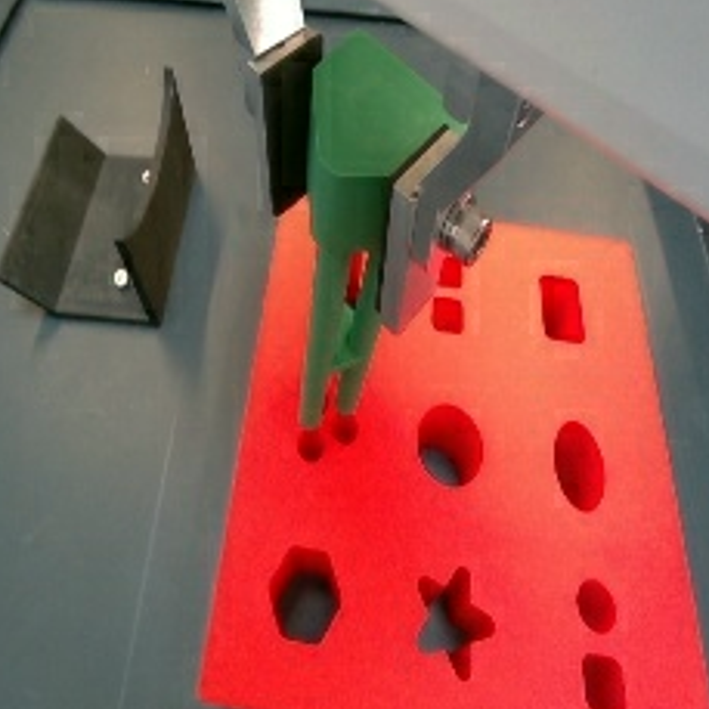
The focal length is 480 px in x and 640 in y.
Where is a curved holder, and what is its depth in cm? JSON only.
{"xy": [97, 233], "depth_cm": 37.3}
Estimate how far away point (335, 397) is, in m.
0.271
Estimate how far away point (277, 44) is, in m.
0.138
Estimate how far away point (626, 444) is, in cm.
26.0
